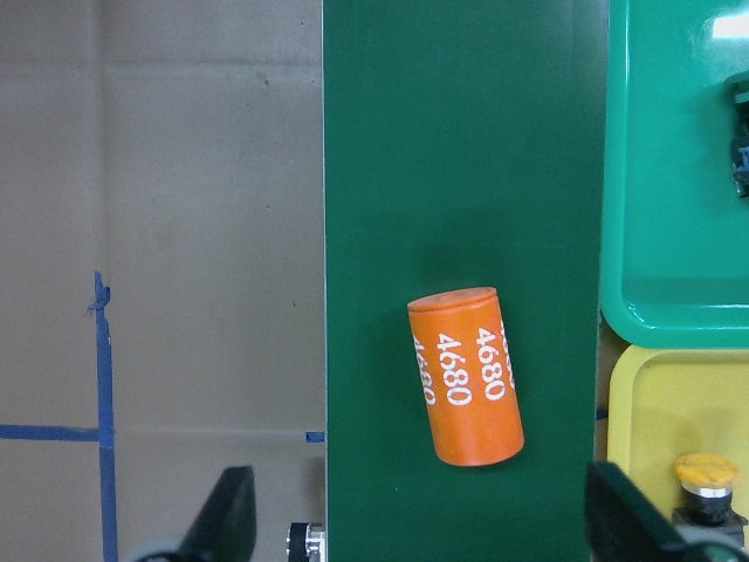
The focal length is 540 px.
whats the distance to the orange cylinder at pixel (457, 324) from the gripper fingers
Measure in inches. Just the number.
4
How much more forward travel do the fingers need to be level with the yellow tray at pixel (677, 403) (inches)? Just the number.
8
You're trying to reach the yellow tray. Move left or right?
right
